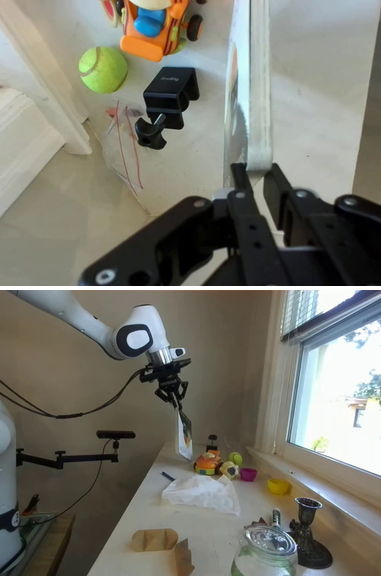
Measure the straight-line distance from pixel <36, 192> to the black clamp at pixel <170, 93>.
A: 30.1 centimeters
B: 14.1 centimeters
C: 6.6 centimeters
A
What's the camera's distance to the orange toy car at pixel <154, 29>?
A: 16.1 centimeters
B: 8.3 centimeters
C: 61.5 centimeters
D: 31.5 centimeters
D
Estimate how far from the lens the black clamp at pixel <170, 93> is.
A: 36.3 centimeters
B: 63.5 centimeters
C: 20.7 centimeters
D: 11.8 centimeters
A
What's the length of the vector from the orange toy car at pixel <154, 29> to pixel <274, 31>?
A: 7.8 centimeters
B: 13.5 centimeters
B
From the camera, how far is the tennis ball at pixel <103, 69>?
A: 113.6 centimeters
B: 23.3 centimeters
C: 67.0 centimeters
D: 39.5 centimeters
D
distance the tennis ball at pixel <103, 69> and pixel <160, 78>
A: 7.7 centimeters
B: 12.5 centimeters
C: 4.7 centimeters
A
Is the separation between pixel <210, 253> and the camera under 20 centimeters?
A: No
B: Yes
B
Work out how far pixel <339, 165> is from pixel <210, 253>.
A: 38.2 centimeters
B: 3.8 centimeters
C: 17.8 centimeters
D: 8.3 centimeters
A
